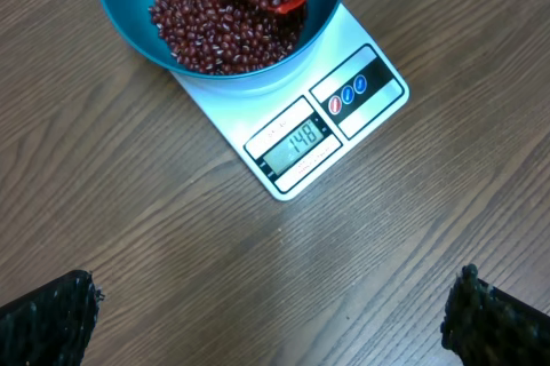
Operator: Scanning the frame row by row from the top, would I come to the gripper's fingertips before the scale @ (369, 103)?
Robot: no
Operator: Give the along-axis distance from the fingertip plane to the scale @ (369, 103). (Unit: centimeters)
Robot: 24.0
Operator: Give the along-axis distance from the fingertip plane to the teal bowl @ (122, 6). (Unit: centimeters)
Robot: 20.3
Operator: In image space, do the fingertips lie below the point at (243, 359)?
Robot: no
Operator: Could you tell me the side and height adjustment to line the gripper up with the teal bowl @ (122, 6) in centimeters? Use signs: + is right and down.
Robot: (-10.6, -5.6)
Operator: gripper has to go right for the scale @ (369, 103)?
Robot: yes
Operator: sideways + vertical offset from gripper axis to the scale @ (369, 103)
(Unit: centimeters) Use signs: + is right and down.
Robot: (7.9, 2.4)
